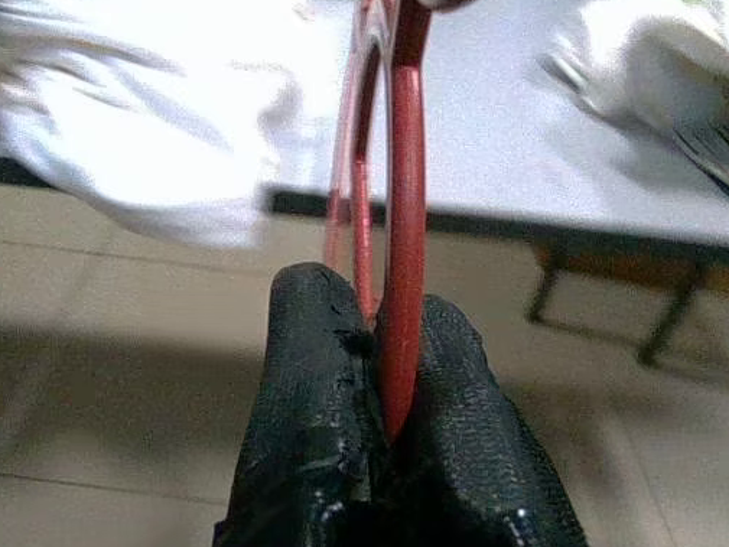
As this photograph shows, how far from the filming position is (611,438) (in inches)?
42.12

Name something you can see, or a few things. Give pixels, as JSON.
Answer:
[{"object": "red hanger", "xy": [404, 181]}]

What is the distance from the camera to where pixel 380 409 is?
0.064 meters

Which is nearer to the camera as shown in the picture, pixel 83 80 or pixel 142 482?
pixel 83 80

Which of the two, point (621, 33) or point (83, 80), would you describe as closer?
point (83, 80)

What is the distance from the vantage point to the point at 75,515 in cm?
81.6

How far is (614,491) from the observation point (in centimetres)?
98.7

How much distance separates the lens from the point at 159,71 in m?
0.264

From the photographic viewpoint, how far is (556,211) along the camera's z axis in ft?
0.865

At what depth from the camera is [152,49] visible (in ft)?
0.865

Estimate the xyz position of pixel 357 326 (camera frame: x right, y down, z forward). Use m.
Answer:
(-0.001, 0.007, 0.074)

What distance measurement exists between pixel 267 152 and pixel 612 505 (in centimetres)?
93.3

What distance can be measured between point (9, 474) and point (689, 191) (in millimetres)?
949

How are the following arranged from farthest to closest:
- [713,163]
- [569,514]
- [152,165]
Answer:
1. [713,163]
2. [152,165]
3. [569,514]

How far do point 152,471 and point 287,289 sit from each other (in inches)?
35.69

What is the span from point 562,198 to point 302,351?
234mm

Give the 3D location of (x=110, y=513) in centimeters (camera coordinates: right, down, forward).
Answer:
(-36.8, 34.8, 82.4)

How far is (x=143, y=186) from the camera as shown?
22.4 centimetres
